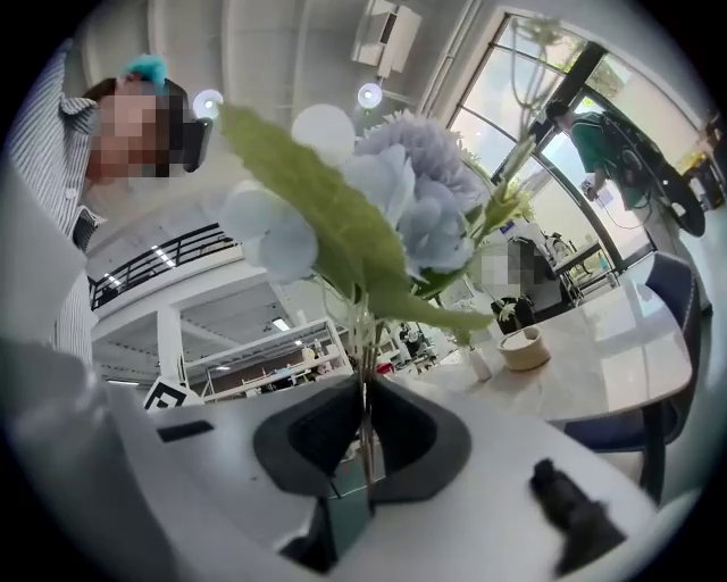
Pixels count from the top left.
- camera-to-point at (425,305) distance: 4 inches
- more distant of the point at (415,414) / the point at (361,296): the point at (361,296)
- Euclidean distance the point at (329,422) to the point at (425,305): 3 inches
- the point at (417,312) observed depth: 4 inches
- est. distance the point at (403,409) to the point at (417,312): 2 inches
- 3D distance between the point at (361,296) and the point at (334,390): 2 inches
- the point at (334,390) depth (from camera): 3 inches
